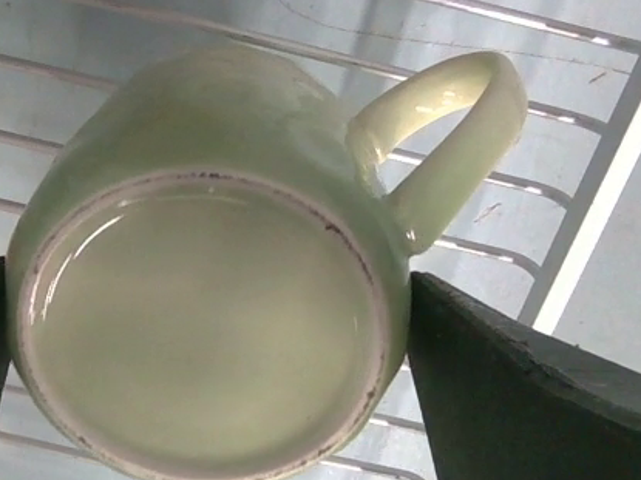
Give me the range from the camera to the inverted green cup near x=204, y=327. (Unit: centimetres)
12.0 cm.
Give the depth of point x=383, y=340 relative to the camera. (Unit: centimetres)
Close to 12.4 cm.
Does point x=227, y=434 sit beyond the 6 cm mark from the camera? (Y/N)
Y.
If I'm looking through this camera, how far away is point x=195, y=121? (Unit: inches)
It's 4.6 in away.
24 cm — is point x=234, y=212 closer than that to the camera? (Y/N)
Y.
